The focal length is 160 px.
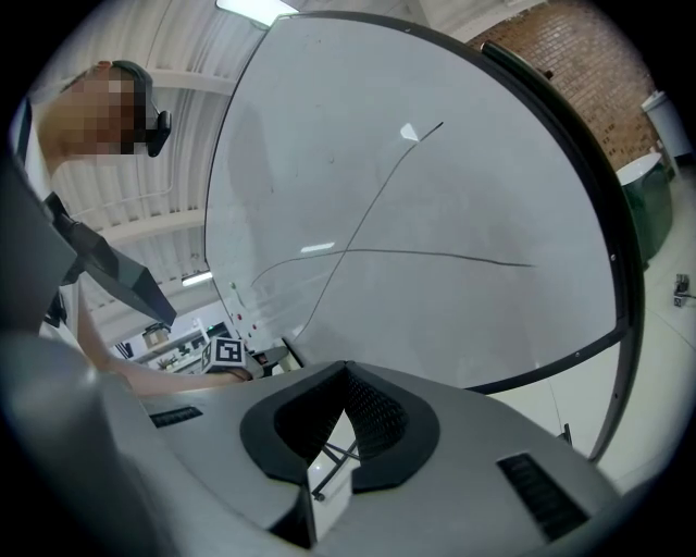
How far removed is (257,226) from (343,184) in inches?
9.96

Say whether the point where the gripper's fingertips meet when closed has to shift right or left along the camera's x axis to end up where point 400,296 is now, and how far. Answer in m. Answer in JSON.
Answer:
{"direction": "right", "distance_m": 0.074}

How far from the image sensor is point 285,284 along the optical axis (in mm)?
337

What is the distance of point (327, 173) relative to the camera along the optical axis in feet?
0.66

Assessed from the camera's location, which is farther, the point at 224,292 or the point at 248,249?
the point at 224,292

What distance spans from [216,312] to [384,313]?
4753 mm

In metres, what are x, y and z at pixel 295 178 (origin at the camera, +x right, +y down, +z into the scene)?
(-0.083, -0.162, 0.236)

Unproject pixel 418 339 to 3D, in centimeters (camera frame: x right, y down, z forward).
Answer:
(9.4, 8.0, 19.8)

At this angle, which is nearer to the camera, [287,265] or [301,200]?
[301,200]

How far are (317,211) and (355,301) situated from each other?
0.477ft

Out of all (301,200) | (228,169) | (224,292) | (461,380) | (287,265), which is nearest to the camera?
(461,380)

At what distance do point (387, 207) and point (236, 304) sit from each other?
2.402ft

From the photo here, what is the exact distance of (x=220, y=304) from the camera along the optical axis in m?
3.53

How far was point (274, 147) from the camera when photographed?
242 mm

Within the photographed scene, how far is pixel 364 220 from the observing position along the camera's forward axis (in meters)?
0.19

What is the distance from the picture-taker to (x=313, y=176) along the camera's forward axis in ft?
0.71

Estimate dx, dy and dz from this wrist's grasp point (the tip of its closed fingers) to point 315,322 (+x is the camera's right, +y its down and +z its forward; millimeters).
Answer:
(-53, 33, 208)

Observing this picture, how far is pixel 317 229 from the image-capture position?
0.24 m

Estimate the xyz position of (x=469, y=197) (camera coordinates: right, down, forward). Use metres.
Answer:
(0.115, -0.076, 0.124)

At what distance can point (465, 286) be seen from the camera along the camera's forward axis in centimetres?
14.9

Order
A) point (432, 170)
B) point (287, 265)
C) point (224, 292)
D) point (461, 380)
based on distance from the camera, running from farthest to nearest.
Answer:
point (224, 292) → point (287, 265) → point (461, 380) → point (432, 170)

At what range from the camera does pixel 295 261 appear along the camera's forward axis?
0.29 metres

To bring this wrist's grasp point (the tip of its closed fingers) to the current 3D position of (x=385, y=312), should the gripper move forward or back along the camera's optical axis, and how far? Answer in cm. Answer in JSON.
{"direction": "forward", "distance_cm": 10.9}

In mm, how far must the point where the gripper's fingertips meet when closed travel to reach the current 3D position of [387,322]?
129

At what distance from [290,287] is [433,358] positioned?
0.28 metres

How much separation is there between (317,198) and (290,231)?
3.30 inches

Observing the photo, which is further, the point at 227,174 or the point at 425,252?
the point at 227,174
